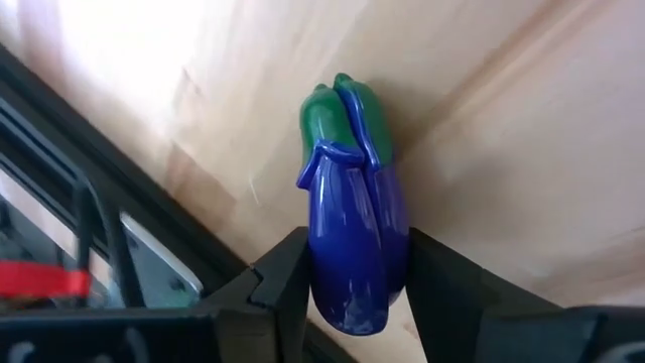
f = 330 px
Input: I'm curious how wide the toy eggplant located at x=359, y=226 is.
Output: 2.4 centimeters.
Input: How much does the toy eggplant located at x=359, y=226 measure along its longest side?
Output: 6.9 centimeters.
